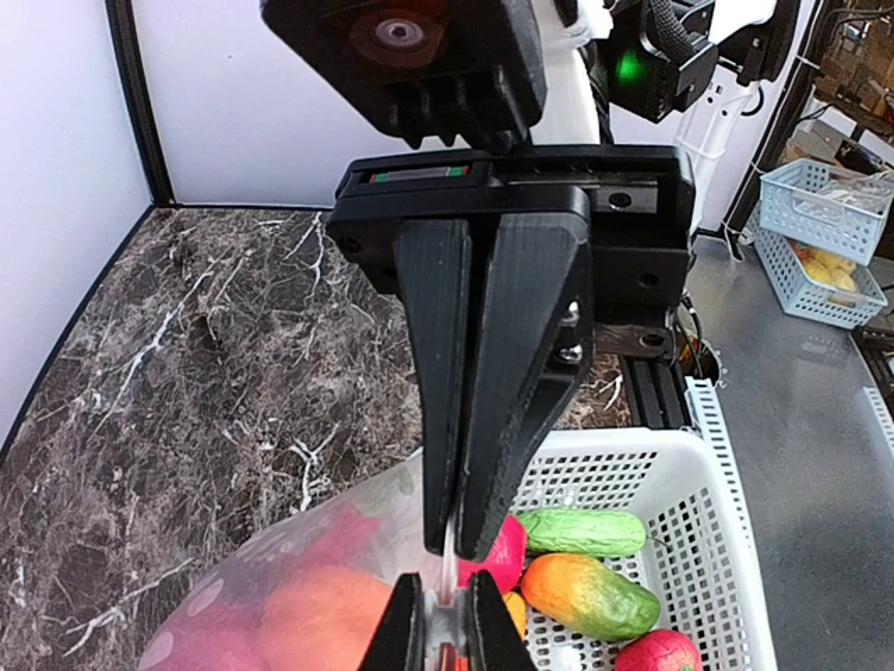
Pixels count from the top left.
### Which side of the fingers is the red fruit at 662,650 on, and how far over? Tell me briefly.
About 165 millimetres to the right.

### Would you say the end effector should go up or down, in its camera view, to point directly at the red fruit at 662,650? Answer in a sentence.
That's a move down.

### In the approach direction, what's the distance between the fingertips and the red fruit at 662,650? Tell me briefly.
Approximately 95 millimetres.

